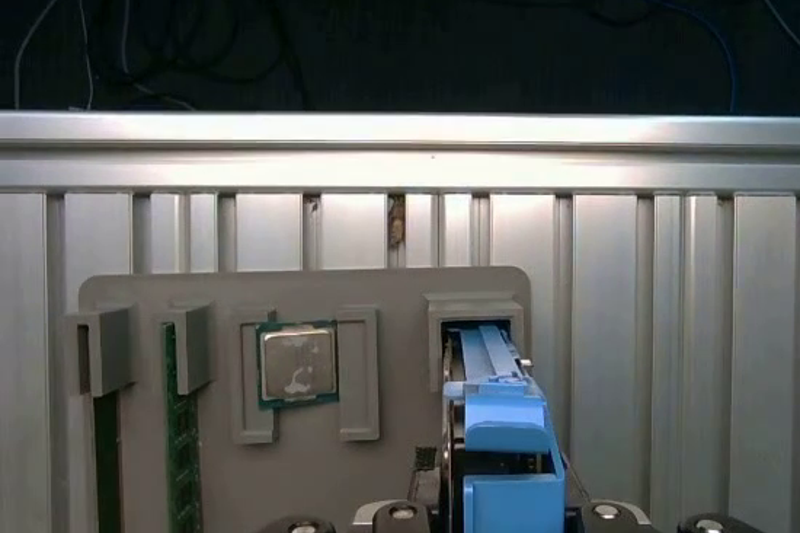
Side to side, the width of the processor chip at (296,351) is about 0.032 m.
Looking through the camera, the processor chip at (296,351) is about 0.256 m away.
